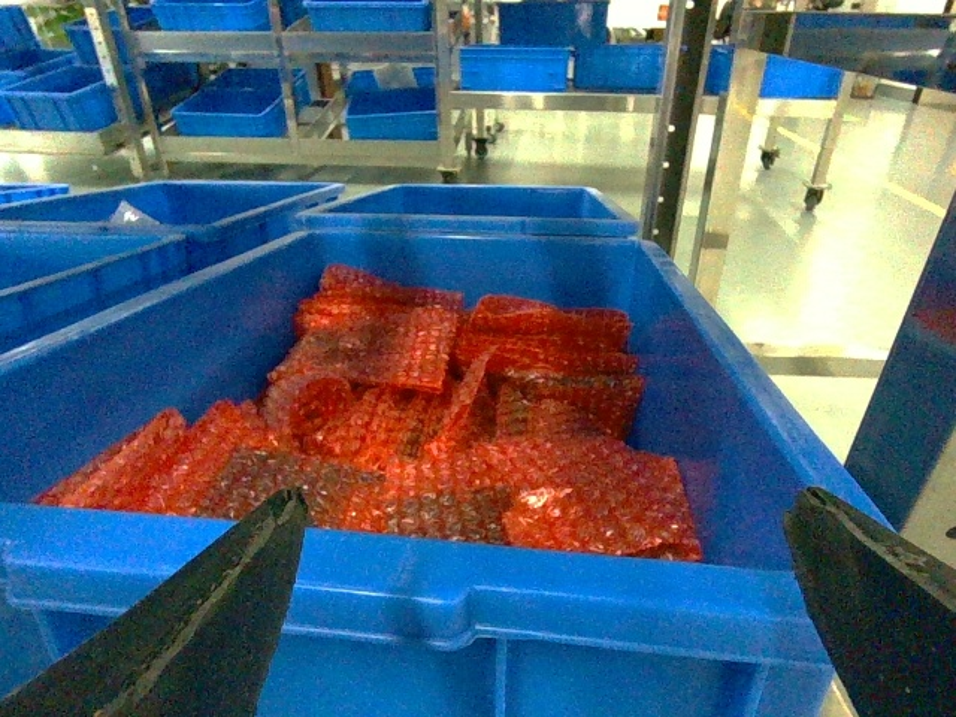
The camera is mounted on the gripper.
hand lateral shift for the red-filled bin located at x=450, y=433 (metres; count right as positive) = -0.034
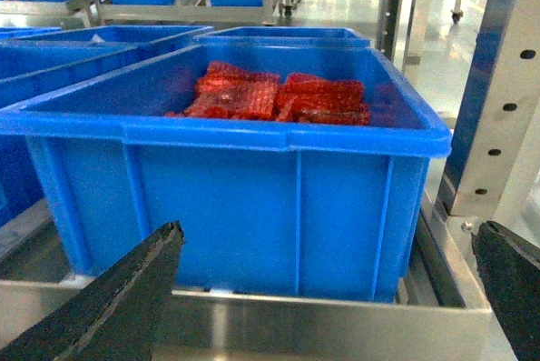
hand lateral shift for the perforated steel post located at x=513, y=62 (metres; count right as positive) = 0.176
